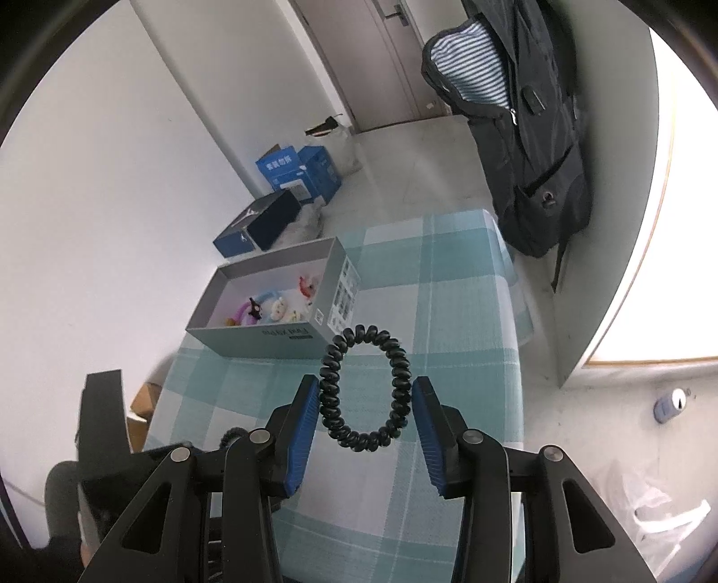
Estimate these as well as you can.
Input: Between the surface at <477, 206> and the surface at <283, 441>, which is at greater depth? Answer in a sentence.
Output: Of the surface at <477, 206> and the surface at <283, 441>, the one sitting further away is the surface at <477, 206>.
Input: Between the surface at <257, 146> and the surface at <383, 135>, which is at greater depth? Answer in a sentence.
Output: Of the surface at <257, 146> and the surface at <383, 135>, the one sitting further away is the surface at <383, 135>.
Input: Between the surface at <282, 194> and the surface at <429, 300>, which is at greater depth? Answer in a sentence.
Output: Of the surface at <282, 194> and the surface at <429, 300>, the one sitting further away is the surface at <282, 194>.
Input: How much distance separates the camera from the surface at <564, 226>? [inches] No need to be exact. Answer in a sentence.
Output: The surface at <564, 226> lies at roughly 13 inches from the camera.
Input: Checking: how far is the surface at <283, 441> from the surface at <429, 300>? [inches] No need to be exact. Answer in a sentence.
Output: The vector from the surface at <283, 441> to the surface at <429, 300> has a length of 8 inches.
Input: How far is the surface at <383, 135> from the surface at <257, 146>? [inches] No need to be exact. Answer in a sentence.
Output: The straight-line distance between the surface at <383, 135> and the surface at <257, 146> is 41 inches.
